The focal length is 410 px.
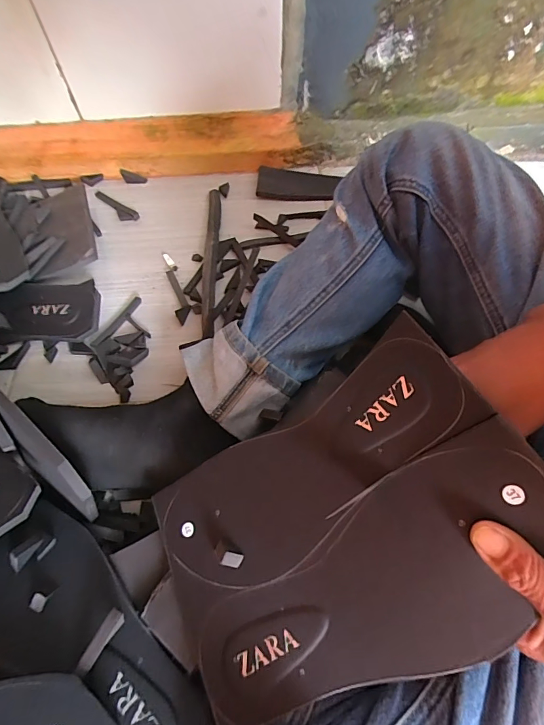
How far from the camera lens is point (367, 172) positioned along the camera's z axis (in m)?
0.406

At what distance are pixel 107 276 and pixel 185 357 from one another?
0.207 m

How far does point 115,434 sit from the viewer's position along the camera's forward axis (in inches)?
14.61

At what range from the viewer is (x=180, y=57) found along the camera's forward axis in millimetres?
638

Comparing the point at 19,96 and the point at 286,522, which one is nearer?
the point at 286,522

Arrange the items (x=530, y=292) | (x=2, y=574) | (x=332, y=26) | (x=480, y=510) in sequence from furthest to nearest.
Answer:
(x=332, y=26)
(x=530, y=292)
(x=2, y=574)
(x=480, y=510)

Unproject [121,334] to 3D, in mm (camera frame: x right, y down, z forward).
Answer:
(-185, -34, 500)

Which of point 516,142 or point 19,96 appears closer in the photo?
point 19,96

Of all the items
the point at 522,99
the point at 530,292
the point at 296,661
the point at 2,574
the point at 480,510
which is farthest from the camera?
the point at 522,99

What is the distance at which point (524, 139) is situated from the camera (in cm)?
65.2

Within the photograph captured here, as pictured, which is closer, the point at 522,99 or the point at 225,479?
the point at 225,479

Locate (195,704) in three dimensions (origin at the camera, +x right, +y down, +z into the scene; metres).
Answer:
(-0.053, 0.236, 0.281)

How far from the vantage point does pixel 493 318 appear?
14.23 inches

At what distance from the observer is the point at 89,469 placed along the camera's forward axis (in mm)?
386

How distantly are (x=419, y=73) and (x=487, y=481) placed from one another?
0.627m

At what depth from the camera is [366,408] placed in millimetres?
277

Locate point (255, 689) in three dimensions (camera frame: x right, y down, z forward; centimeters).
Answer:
(-1.0, 20.7, 25.7)

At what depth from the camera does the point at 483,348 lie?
305mm

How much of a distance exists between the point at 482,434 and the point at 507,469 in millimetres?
22

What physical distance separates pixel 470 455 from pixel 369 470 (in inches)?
2.46

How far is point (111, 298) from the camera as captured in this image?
528 millimetres

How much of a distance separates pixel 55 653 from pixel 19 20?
0.662 metres

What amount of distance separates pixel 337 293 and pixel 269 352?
89 millimetres
